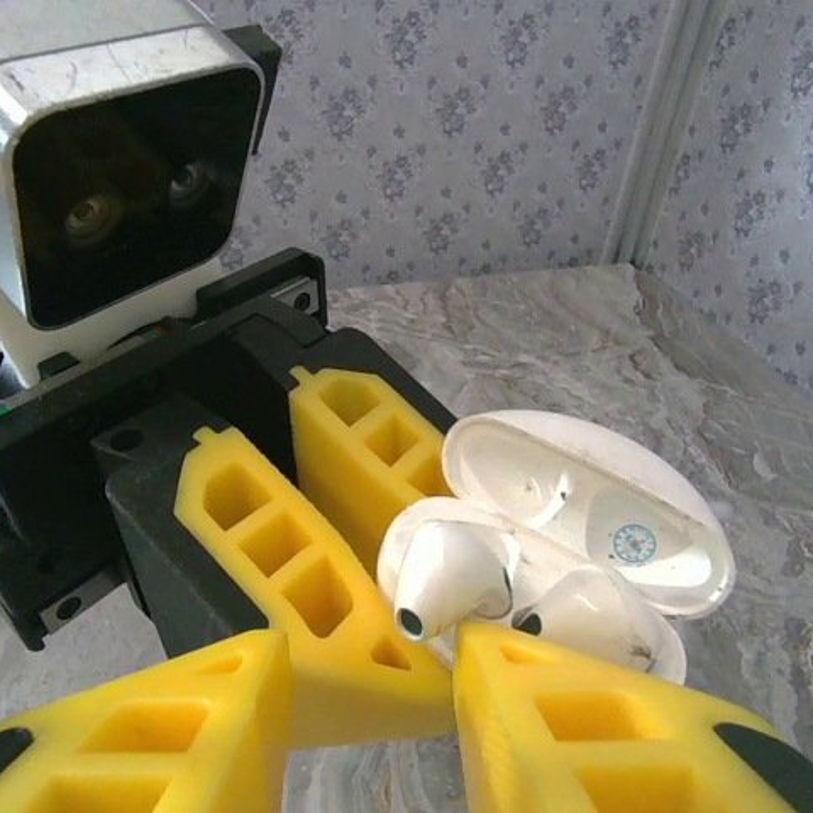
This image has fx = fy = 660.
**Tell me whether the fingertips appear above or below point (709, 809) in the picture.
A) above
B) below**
A)

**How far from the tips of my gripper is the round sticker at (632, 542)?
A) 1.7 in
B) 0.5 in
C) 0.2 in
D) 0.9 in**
A)

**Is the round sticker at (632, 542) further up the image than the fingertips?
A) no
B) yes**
B)

